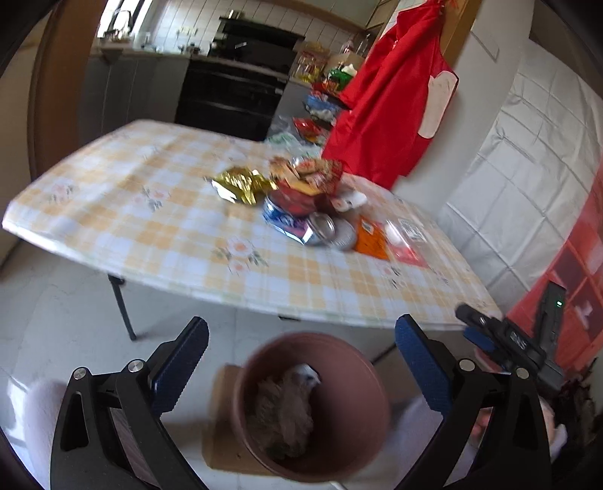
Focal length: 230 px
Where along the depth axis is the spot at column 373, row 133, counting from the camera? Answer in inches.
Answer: About 27.0 in from the camera.
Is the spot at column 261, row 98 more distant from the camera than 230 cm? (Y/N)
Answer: N
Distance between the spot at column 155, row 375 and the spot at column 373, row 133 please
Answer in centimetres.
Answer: Straight line: 81.8 cm.
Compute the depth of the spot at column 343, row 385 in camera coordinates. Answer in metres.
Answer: Around 0.406 m.
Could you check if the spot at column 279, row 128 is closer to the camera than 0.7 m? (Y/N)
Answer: N
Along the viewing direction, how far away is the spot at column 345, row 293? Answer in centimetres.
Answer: Around 32.8 cm.
